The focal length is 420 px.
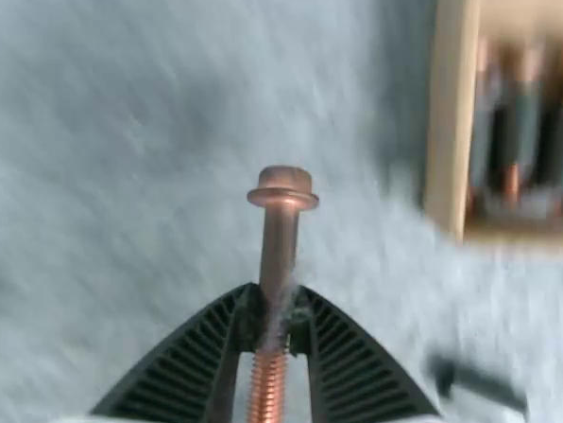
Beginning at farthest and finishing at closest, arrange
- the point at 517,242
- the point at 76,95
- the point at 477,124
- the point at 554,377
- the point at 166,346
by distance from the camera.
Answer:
the point at 76,95 → the point at 554,377 → the point at 477,124 → the point at 517,242 → the point at 166,346

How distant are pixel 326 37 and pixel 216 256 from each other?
113mm

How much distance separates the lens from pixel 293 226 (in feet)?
0.378

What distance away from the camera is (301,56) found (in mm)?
193

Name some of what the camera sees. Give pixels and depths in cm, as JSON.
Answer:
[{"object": "dark sleeve", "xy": [478, 385], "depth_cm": 18.0}, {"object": "copper bolt", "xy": [281, 226], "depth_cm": 11.4}, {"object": "cardboard box", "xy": [450, 113], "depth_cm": 14.7}]

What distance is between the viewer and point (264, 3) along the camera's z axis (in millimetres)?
195

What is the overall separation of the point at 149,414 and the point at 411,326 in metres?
0.145

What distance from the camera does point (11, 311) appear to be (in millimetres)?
224

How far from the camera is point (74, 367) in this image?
0.729ft

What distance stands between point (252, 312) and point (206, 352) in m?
0.016

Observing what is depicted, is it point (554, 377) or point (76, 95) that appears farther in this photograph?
point (76, 95)

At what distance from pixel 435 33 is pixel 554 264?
0.370ft

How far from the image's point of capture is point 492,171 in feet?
0.556

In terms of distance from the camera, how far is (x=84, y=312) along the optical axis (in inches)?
8.58

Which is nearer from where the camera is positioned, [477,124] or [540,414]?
[477,124]

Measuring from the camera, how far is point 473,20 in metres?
0.134

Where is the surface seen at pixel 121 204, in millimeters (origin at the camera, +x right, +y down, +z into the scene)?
(-77, -3, 210)

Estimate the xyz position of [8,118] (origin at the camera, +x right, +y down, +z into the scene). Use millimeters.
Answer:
(-134, -46, 217)
